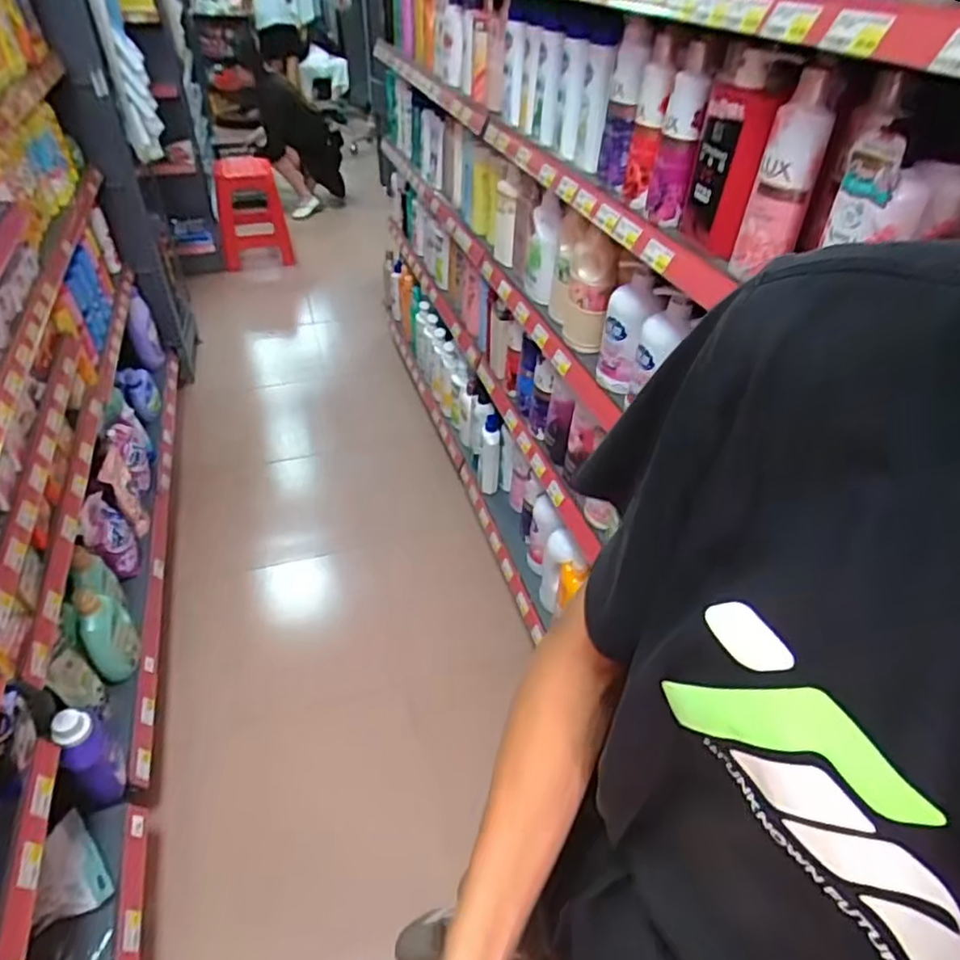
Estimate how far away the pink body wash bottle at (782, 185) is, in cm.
69.0
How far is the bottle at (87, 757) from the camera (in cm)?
117.6
